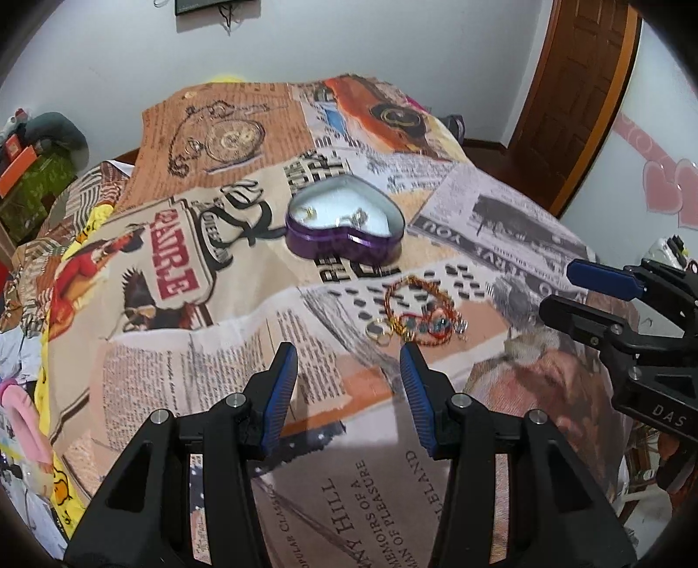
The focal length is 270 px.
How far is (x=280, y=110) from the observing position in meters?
0.505

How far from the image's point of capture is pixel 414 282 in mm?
220

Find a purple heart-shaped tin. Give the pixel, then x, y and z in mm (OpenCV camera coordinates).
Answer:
(344, 225), at (-4, -44, 205)

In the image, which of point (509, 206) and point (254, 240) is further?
point (509, 206)

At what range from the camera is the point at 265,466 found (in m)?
0.115

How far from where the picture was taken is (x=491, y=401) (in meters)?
0.140

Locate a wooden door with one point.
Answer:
[572, 101]

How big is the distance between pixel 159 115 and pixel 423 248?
2.184 ft

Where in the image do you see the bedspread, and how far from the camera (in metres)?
(183, 306), 0.194 metres

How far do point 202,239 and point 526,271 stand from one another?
33.5 centimetres

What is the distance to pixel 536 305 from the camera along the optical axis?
8.08 inches

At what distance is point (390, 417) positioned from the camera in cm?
14.0

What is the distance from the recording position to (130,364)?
14.4cm

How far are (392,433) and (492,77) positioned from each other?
84.61 inches

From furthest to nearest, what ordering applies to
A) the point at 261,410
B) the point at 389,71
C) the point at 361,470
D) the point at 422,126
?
the point at 389,71 → the point at 422,126 → the point at 361,470 → the point at 261,410

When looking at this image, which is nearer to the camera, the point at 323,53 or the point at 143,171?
the point at 143,171

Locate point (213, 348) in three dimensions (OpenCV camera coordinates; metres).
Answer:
(-0.101, 0.050, 0.177)

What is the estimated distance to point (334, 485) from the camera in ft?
0.367

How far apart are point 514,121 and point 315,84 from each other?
1816 millimetres

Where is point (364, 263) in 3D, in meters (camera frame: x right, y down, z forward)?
(0.013, -0.016, 0.229)
